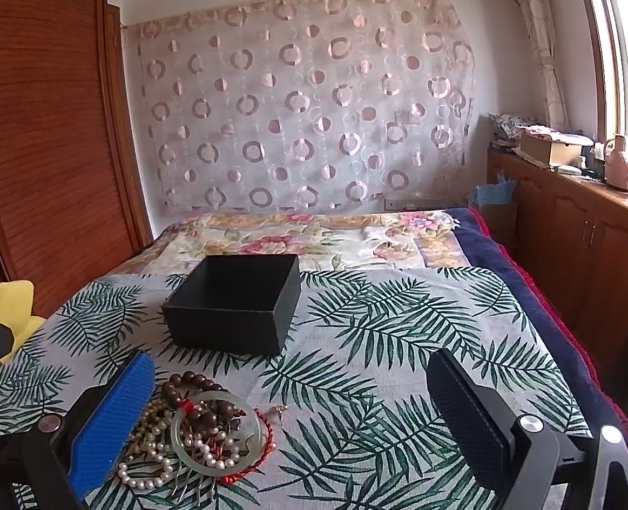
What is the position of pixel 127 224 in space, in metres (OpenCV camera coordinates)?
(-0.843, -0.144, 1.335)

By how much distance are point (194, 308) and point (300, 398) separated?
0.452ft

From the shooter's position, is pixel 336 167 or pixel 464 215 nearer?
pixel 464 215

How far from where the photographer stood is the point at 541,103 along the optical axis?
1.62 m

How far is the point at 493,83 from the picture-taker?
70.81 inches

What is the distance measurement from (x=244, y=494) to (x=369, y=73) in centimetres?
217.1

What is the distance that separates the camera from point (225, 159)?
2158mm

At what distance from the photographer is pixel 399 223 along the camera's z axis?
1.43 meters

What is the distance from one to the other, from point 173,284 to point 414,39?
6.836 ft

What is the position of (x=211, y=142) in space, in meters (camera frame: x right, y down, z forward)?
(-0.693, -0.774, 2.112)

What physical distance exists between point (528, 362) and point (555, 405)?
2.35 inches

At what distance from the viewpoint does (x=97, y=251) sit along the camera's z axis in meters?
1.12

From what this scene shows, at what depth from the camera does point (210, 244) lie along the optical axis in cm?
134.1

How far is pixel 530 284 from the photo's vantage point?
87.8 centimetres

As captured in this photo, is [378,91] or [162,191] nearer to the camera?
[378,91]

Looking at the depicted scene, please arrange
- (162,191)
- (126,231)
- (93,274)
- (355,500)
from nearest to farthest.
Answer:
(355,500) < (93,274) < (126,231) < (162,191)

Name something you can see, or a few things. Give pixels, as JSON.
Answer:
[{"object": "wooden counter", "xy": [618, 231]}, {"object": "pale green jade bangle", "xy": [217, 442]}]

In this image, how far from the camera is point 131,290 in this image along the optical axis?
0.47 meters
